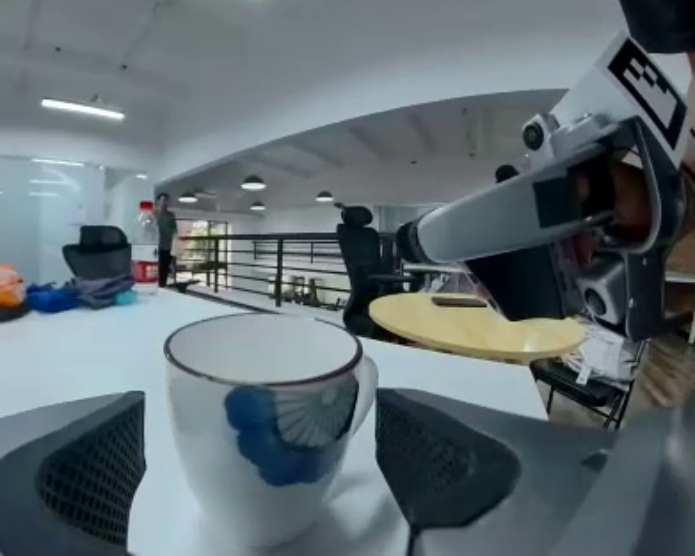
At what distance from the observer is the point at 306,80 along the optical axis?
268.8 centimetres

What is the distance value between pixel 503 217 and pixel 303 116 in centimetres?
328.8

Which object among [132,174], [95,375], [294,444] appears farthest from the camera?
[132,174]

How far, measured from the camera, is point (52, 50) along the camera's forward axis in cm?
148.1

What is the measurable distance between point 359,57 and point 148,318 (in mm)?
3179

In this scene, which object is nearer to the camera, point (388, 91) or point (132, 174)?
point (388, 91)

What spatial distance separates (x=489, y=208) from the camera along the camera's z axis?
117mm

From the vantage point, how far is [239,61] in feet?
9.75

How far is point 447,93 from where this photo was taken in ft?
7.10

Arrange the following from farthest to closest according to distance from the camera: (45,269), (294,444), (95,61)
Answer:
(45,269) → (95,61) → (294,444)

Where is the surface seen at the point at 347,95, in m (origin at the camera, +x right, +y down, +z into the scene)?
(0.093, -1.916, 2.537)

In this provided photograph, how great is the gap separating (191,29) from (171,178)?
269.4cm

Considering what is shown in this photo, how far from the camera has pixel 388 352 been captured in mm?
379

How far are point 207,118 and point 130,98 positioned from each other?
5.738ft

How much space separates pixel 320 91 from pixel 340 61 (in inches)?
15.83

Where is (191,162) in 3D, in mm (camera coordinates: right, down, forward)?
(-2547, -1991, 3749)

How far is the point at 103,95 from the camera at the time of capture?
279.5 cm

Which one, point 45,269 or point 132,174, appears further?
point 132,174

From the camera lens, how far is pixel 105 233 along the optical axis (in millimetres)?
1242

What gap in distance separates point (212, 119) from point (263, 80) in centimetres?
113.3

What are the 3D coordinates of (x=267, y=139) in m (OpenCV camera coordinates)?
(-0.937, -1.772, 3.040)

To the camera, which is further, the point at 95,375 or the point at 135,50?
the point at 135,50

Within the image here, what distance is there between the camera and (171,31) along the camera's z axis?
216.2 cm
